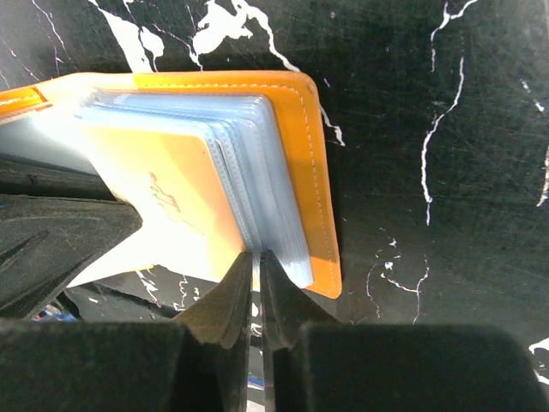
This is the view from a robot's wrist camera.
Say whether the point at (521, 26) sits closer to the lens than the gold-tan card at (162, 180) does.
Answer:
yes
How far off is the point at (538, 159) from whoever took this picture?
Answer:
around 9.4 cm
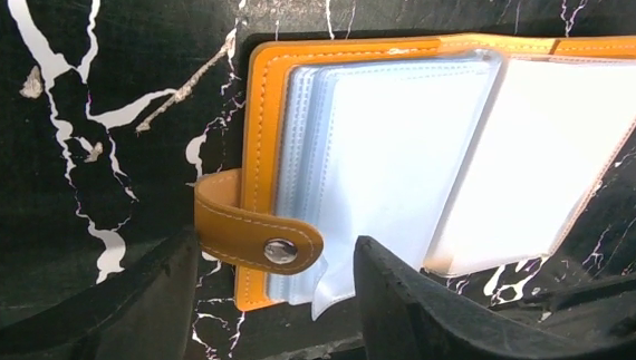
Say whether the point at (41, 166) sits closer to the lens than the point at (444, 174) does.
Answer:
yes
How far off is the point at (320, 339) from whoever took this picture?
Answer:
around 23.0 cm
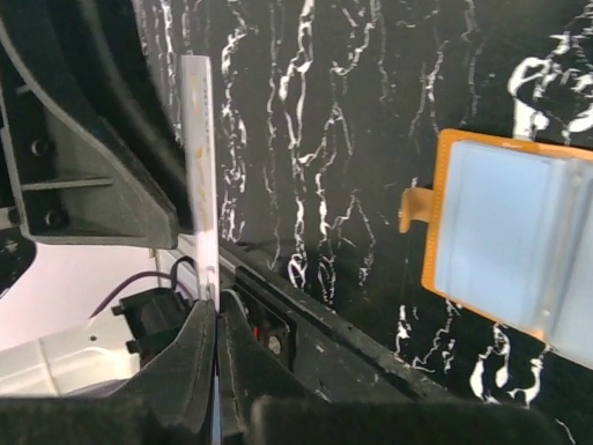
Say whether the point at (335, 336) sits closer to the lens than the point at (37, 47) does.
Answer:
no
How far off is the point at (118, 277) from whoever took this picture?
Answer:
around 82.0 cm
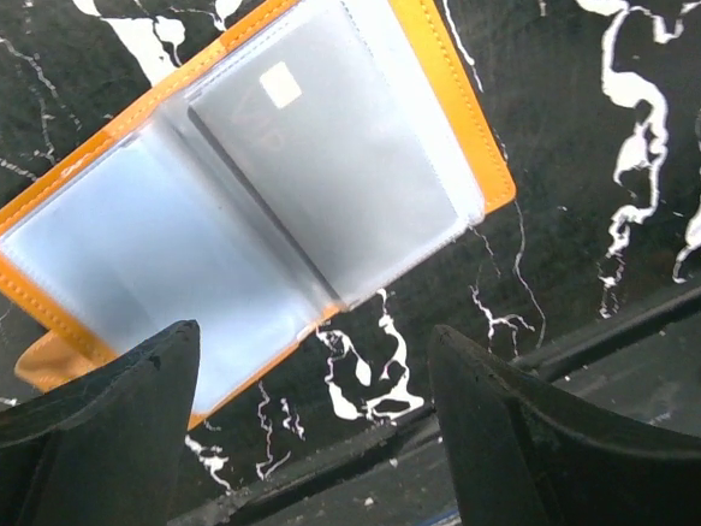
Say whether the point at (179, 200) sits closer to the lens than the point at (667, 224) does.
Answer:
yes
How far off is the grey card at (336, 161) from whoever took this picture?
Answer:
around 16.5 cm
